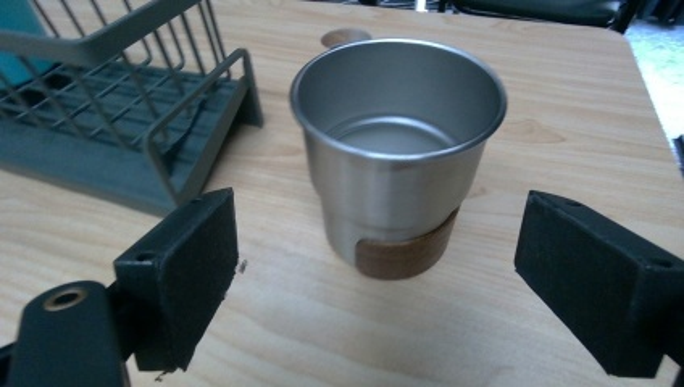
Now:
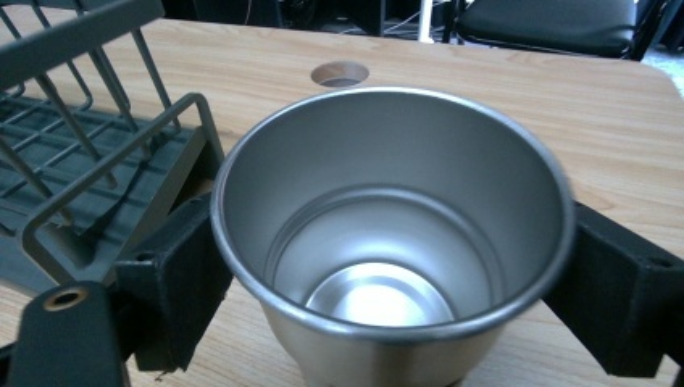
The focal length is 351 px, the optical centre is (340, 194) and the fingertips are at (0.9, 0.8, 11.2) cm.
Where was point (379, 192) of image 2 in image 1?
[386, 117]
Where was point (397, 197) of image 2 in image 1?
[400, 121]
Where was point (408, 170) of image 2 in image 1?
[408, 100]
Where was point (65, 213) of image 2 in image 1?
[164, 132]
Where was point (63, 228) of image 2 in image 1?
[159, 144]
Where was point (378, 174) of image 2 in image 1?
[384, 103]
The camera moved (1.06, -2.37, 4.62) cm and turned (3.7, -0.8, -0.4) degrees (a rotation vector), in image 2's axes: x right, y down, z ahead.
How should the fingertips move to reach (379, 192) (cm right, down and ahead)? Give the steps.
Same point in image 1: (386, 117)
Lens distortion: small
Corrected for the turn = (386, 117) rotated by (-3.7, 0.8, 0.4) degrees = (391, 141)
Disparity in y = 141 - 192 = -51 px
Pixels from centre = 141 - 194 = -53 px
Depth = (focal length · move down - pixels from centre · move ahead) / disparity = (351 · (-2.37) - (-53) · 4.62) / (-51) = (-831.87 - (-244.86)) / (-51) = -587.01 / (-51) = 11.5 cm
Right of the camera = (x - centre x) · depth / focal length = (379 - 340) · 11.5 / 351 = 1.3 cm
Down from the camera = (y - centre y) · depth / focal length = (192 - 194) · 11.5 / 351 = -0.1 cm
From the fingertips = (right, down, depth) - fingertips = (1.3, -0.1, 11.5) - (0.9, 0.8, 11.2) = (0.4, -0.9, 0.3) cm
Would closing now pinch that exact spot? maybe
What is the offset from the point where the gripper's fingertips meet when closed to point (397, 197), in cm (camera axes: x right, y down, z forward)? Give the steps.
Same point in image 1: (400, 121)
Lens distortion: small
Corrected for the turn = (400, 121) rotated by (-3.7, 0.8, 0.4) degrees = (405, 145)
Disparity in y = 145 - 197 = -52 px
Pixels from centre = 145 - 194 = -49 px
Depth = (focal length · move down - pixels from centre · move ahead) / disparity = (351 · (-2.37) - (-49) · 4.62) / (-52) = (-831.87 - (-226.38)) / (-52) = -605.49 / (-52) = 11.6 cm
Right of the camera = (x - centre x) · depth / focal length = (397 - 340) · 11.6 / 351 = 1.9 cm
Down from the camera = (y - centre y) · depth / focal length = (197 - 194) · 11.6 / 351 = 0.1 cm
From the fingertips = (right, down, depth) - fingertips = (1.9, 0.1, 11.6) - (0.9, 0.8, 11.2) = (1.0, -0.7, 0.4) cm
Would closing now pinch that exact spot? maybe
